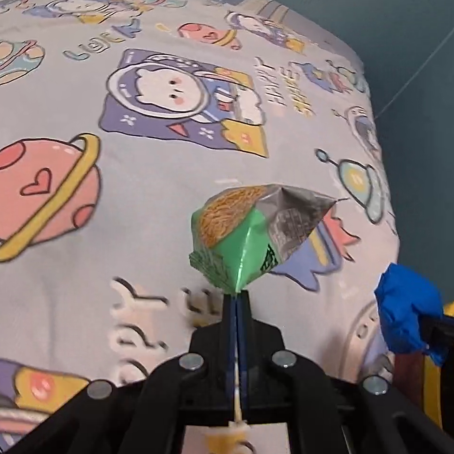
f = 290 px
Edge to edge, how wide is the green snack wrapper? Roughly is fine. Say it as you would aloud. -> Six centimetres
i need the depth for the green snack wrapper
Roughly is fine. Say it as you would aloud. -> Thirteen centimetres
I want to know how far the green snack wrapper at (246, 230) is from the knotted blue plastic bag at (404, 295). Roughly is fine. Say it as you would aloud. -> Thirteen centimetres
